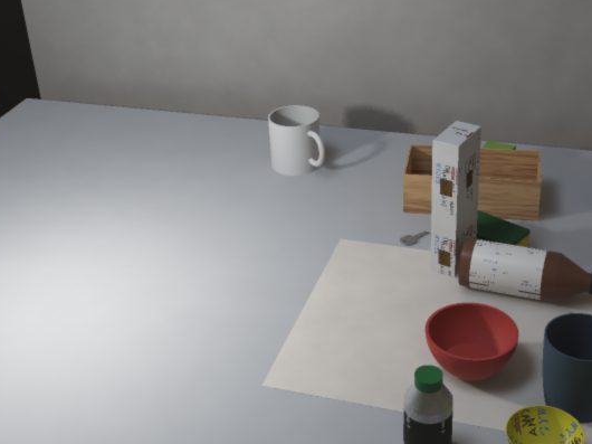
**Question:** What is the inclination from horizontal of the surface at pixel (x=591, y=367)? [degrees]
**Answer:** 89

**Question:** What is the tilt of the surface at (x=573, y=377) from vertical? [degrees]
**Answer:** 2

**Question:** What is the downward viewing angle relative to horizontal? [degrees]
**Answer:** 32

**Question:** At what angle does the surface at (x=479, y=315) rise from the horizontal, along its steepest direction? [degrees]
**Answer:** 75

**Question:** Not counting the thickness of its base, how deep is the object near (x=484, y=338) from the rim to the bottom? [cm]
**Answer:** 4.6

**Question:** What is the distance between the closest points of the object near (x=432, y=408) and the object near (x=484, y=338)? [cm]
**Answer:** 7.3

